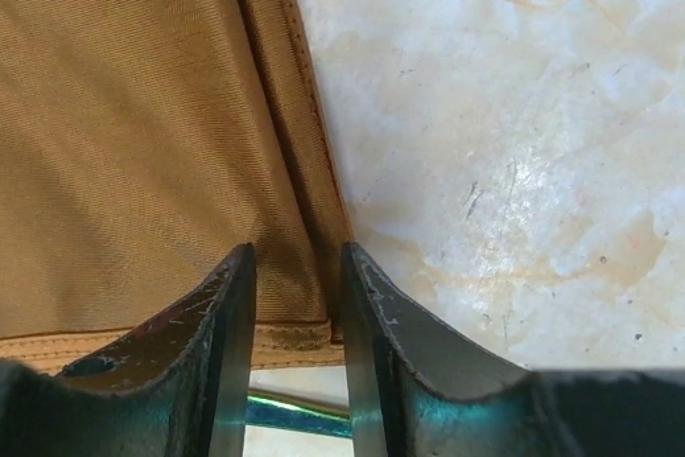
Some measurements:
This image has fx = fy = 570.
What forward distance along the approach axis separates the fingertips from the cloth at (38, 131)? 30 mm
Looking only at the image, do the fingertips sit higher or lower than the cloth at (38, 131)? lower
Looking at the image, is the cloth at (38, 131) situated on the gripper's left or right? left
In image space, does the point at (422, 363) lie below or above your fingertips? below
